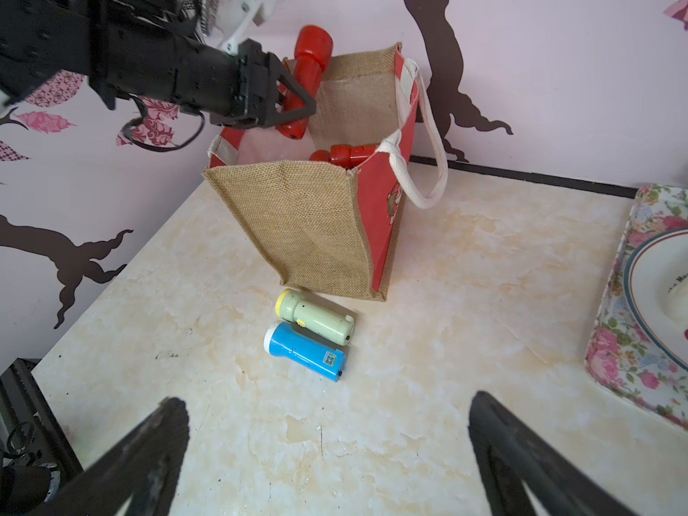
1. If the gripper moved a little to the right in this view, would it get closer to the white handle at (388, 145)?
yes
2. If this photo were printed as a transparency, would the floral tray at (629, 366) appear on the left or right when viewed face-down?
left
3. Swinging the camera to the left, is the floral tray at (629, 366) lost from view later or earlier than the middle of the current shot?
earlier
4. Relative to the white handle at (388, 145), does the gripper go away from or toward it when sliding slightly right in the camera's view?
toward
